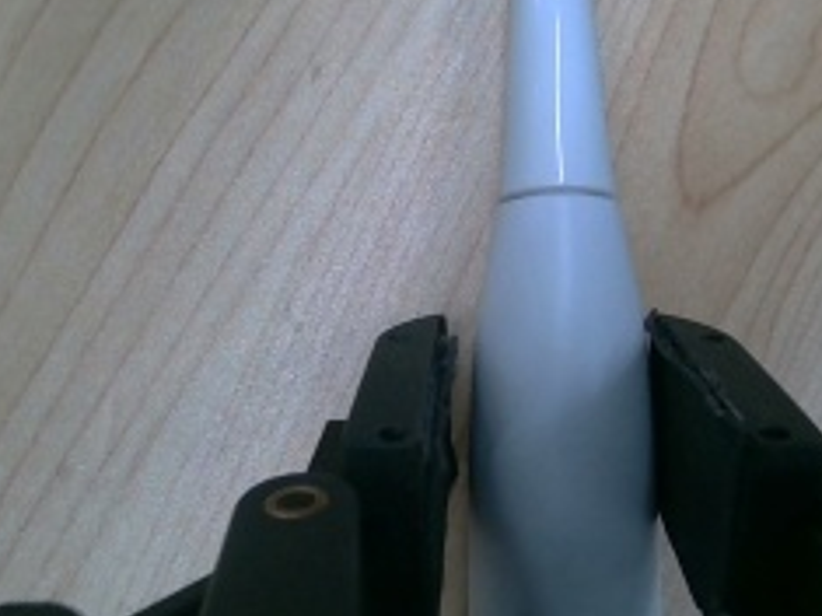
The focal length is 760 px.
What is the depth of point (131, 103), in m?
0.113
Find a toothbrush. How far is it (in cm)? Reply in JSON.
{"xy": [561, 442], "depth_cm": 8.4}
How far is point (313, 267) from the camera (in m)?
0.112
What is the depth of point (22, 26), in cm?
11.3
